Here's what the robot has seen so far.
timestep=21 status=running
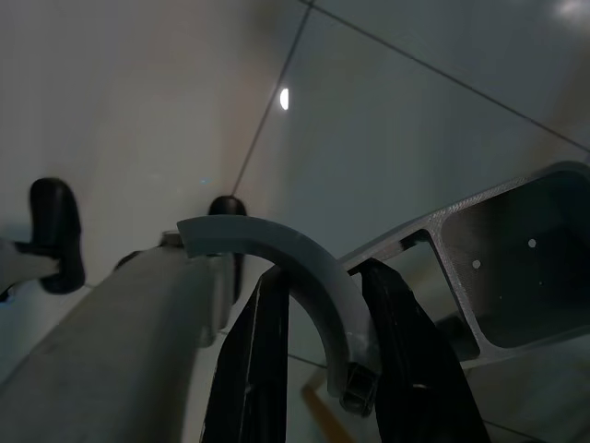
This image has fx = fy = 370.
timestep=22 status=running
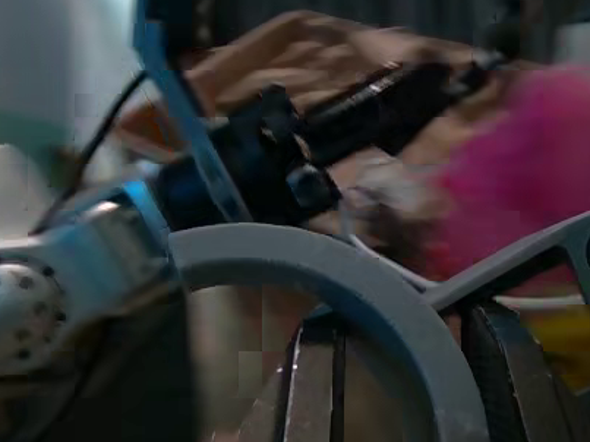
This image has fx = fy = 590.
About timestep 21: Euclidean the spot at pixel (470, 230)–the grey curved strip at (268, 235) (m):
0.07
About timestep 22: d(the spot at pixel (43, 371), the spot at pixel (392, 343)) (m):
0.25
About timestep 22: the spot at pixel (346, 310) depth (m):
0.09
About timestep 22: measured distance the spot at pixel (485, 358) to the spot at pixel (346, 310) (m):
0.02
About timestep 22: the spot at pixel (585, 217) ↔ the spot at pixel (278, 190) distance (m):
0.19
